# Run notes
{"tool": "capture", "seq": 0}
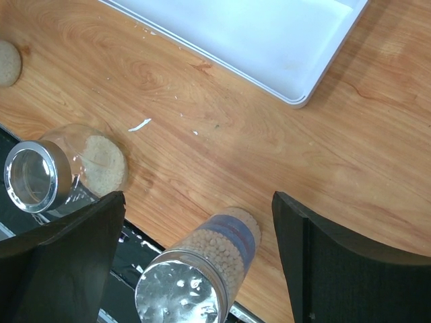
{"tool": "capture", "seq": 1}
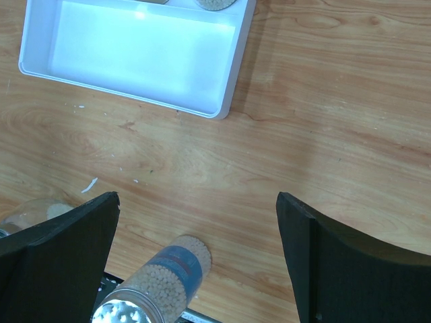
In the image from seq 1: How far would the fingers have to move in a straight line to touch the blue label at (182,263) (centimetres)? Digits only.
16.2
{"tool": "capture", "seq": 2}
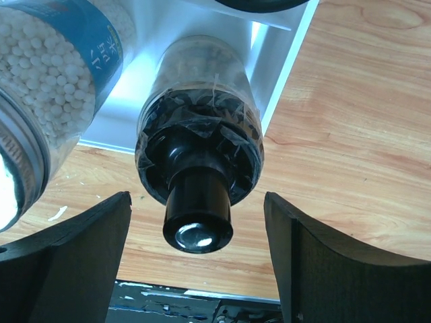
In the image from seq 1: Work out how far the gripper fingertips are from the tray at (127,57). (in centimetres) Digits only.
27.3
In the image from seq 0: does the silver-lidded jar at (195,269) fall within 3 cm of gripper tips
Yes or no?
no
